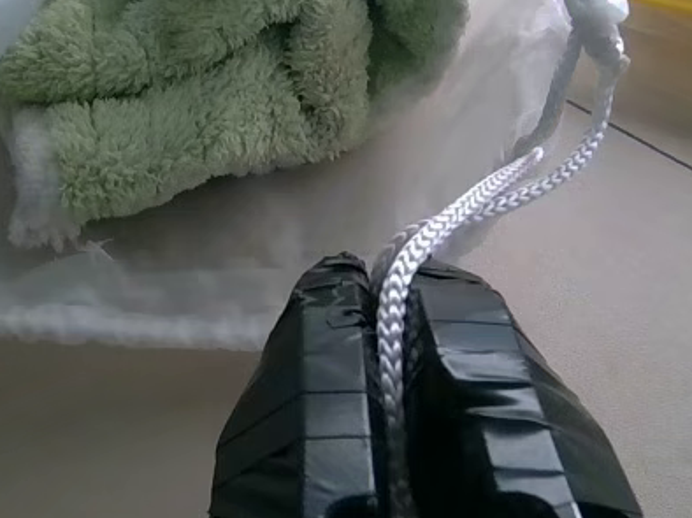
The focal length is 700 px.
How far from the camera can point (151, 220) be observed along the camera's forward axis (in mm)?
167

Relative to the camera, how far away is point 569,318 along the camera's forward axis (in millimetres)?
174

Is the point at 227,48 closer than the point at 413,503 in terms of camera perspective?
No

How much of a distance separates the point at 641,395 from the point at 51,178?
0.456ft

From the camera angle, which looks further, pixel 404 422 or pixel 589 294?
pixel 589 294

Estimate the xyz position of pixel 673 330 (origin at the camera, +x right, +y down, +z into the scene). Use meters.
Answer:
(0.078, 0.017, 0.173)

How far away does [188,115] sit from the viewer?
15.9 centimetres

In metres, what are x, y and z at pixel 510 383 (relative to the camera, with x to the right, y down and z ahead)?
(0.014, 0.011, 0.063)

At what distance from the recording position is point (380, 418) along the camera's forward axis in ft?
0.220

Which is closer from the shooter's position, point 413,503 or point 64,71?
point 413,503

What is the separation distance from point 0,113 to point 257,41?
0.199ft

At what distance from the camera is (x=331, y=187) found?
17.6 centimetres

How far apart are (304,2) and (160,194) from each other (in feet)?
0.175

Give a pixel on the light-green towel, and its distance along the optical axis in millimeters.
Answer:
(234, 44), 147 millimeters

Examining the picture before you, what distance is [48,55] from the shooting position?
5.44 inches

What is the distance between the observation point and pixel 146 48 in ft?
0.476

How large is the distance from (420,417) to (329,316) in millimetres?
13

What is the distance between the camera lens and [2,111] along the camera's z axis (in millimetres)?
146
